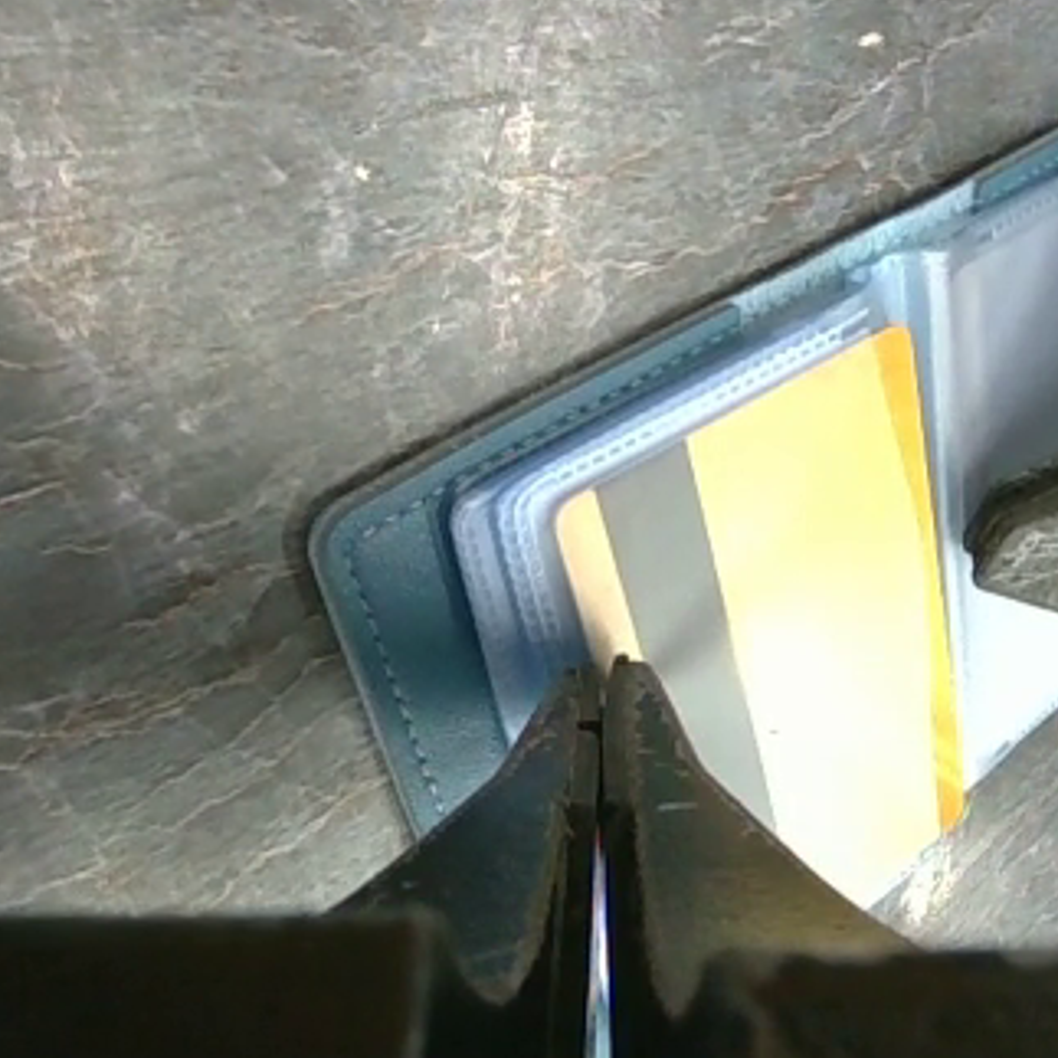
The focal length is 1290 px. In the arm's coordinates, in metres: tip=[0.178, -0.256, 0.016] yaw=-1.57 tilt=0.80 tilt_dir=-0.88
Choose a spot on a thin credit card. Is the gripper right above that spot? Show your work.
Thin credit card: pixel (761, 561)
Going straight down, the gripper lands at: (546, 671)
Gap right in the image ≈ 0.026 m
Gap up in the image ≈ 0.010 m
Image right, in the arm's axes = (cos(yaw), sin(yaw)) = (cos(-1.57), sin(-1.57)) = (0.001, -1.000)
Image up, in the arm's axes = (-sin(yaw), cos(yaw)) = (1.000, 0.001)
Move = gap right · image right + gap up · image up = 0.026 · (0.001, -1.000) + 0.010 · (1.000, 0.001) = (0.010, -0.026) m
Target = tip + move = (0.178, -0.256) + (0.010, -0.026) = (0.188, -0.282) m
Distance to move = √(0.010² + (-0.026)²) = 0.028 m
Lined up (within 0.02 m)? 0.028 ≥ 0.02, so no
